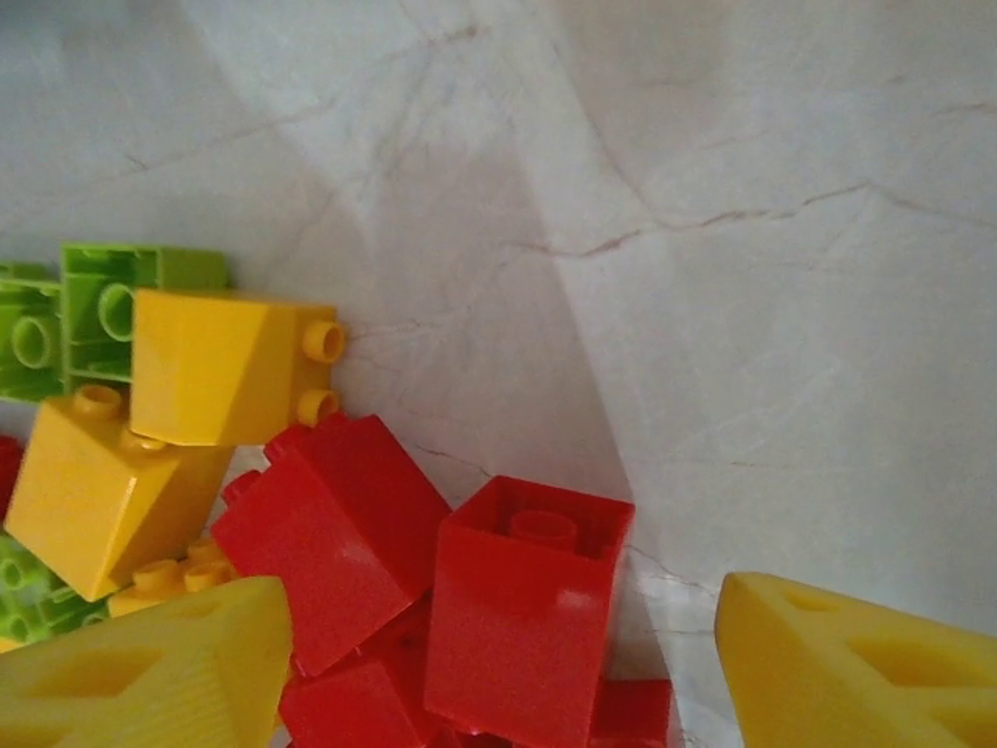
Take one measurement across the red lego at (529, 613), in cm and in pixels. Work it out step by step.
True size ≈ 3.1 cm
Endpoints: (433, 595), (606, 629)
Apparent size = √((606 - 433)² + (629 - 595)²) = 176 px
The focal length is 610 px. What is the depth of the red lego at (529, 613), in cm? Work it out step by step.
Distance from the camera = focal length · true size / apparent size = 610 · 3.1 / 176 = 10.7 cm
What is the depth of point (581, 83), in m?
0.122
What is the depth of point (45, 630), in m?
0.164
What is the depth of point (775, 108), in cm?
11.1
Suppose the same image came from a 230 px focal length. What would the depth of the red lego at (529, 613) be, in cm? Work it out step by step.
Distance from the camera = focal length · true size / apparent size = 230 · 3.1 / 176 = 4.1 cm
